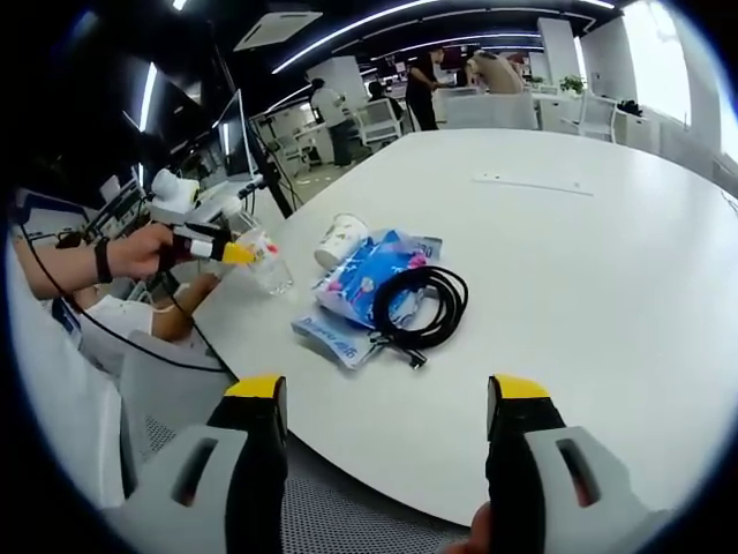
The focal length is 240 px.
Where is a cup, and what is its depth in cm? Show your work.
Position in the image: (347, 231)
Endpoints: (317, 260), (358, 220)
Span in pixels = sqrt((358 - 317)**2 + (260 - 220)**2) = 57 px
True span ~ 9.1 cm
Distance = focal length * true span / span in pixels = 240 * 9.1 / 57 = 38.3 cm
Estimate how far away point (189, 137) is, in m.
3.229
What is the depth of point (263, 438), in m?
0.060
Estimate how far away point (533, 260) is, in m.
0.292
